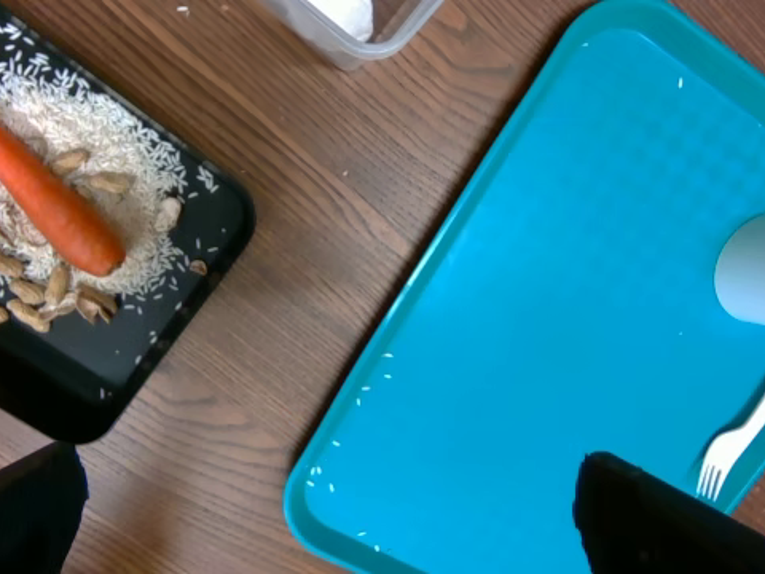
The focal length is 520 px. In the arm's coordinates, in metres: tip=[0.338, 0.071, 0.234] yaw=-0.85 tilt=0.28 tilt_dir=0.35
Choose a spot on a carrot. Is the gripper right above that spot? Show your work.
Carrot: pixel (83, 239)
Where the gripper would land: (293, 267)
Error right in the image: about -0.114 m
Error up in the image: about 0.022 m
Image right, in the arm's axes = (cos(yaw), sin(yaw)) = (cos(-0.85), sin(-0.85)) = (0.660, -0.751)
Image up, in the arm's axes = (-sin(yaw), cos(yaw)) = (0.751, 0.660)
Move = error right * image right + error up * image up = -0.114 * (0.660, -0.751) + 0.022 * (0.751, 0.660) = (-0.059, 0.100) m
Goal = tip + move = (0.338, 0.071) + (-0.059, 0.100) = (0.279, 0.171) m
Distance to move = sqrt((-0.059)^2 + 0.100^2) = 0.116 m
Lined up (within 0.02 m)? 0.116 >= 0.02, so no
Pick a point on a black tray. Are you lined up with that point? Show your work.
Black tray: pixel (62, 377)
Where the gripper would land: (293, 267)
Error right in the image: about -0.148 m
Error up in the image: about -0.070 m
Image right, in the arm's axes = (cos(yaw), sin(yaw)) = (cos(-0.85), sin(-0.85)) = (0.660, -0.751)
Image up, in the arm's axes = (-sin(yaw), cos(yaw)) = (0.751, 0.660)
Move = error right * image right + error up * image up = -0.148 * (0.660, -0.751) + (-0.070) * (0.751, 0.660) = (-0.150, 0.065) m
Goal = tip + move = (0.338, 0.071) + (-0.150, 0.065) = (0.188, 0.136) m
Distance to move = sqrt((-0.150)^2 + 0.065^2) = 0.163 m
Lined up (within 0.02 m)? 0.163 >= 0.02, so no
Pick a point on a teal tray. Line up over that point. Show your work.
Teal tray: pixel (558, 349)
Where the gripper would land: (293, 267)
Error right in the image: about 0.179 m
Error up in the image: about -0.058 m
Image right, in the arm's axes = (cos(yaw), sin(yaw)) = (cos(-0.85), sin(-0.85)) = (0.660, -0.751)
Image up, in the arm's axes = (-sin(yaw), cos(yaw)) = (0.751, 0.660)
Move = error right * image right + error up * image up = 0.179 * (0.660, -0.751) + (-0.058) * (0.751, 0.660) = (0.075, -0.173) m
Goal = tip + move = (0.338, 0.071) + (0.075, -0.173) = (0.413, -0.102) m
Distance to move = sqrt(0.075^2 + (-0.173)^2) = 0.189 m
Lined up before the move (within 0.02 m)? 0.189 >= 0.02, so no
